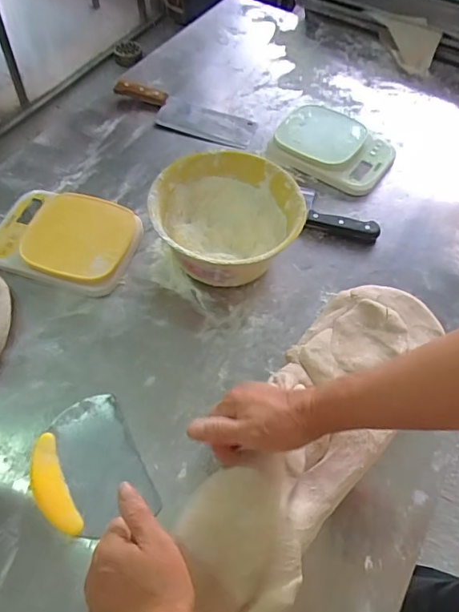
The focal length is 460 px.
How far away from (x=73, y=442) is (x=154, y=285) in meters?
0.236

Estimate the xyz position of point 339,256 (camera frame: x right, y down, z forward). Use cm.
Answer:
(16.2, -7.3, 68.6)

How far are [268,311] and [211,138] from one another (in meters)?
0.380

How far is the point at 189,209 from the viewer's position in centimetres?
67.0

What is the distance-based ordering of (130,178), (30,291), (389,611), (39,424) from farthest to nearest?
(130,178) > (30,291) > (39,424) > (389,611)

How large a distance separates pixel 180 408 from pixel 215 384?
0.051 meters

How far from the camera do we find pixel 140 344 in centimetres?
58.6

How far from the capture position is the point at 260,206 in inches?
26.63

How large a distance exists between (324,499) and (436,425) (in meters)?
0.166

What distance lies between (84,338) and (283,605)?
0.374 m

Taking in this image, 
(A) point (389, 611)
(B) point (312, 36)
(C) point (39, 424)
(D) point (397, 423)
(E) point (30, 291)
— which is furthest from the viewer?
(B) point (312, 36)

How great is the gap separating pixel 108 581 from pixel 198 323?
33.2 cm

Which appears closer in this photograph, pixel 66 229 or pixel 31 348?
pixel 31 348

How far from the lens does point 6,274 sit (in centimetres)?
64.0

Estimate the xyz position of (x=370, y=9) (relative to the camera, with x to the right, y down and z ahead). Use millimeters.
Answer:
(317, -666, 1060)

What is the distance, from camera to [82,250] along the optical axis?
64.8 cm

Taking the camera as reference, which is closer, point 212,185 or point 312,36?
point 212,185

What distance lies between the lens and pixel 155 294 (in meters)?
0.640

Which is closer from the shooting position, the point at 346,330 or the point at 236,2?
the point at 346,330

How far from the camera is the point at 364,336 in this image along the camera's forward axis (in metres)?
0.579

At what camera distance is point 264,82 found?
938mm

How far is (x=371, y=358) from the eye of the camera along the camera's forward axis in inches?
21.97

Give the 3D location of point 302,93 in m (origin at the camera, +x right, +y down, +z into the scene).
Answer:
(0.145, -0.422, 0.930)
